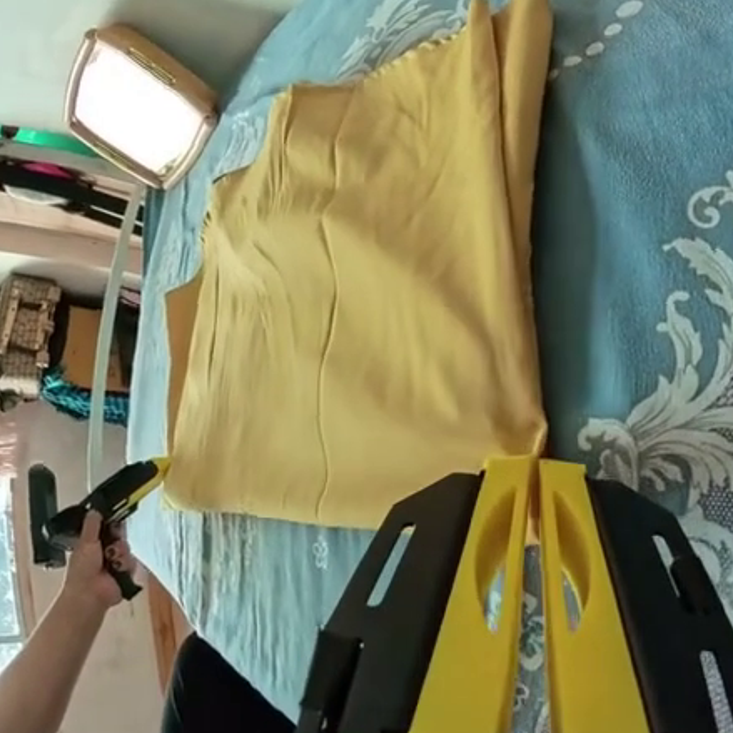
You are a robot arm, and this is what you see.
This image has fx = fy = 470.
depth order pixel x=217, y=510 vs pixel x=166, y=490 - farther - Pixel x=166, y=490
pixel x=324, y=548 depth estimate - 29 cm
depth at pixel x=413, y=112 - 29 cm
farther item, pixel x=663, y=229 vs pixel x=369, y=334 - Pixel x=369, y=334
sensor-to-pixel x=358, y=631 distance - 7 cm
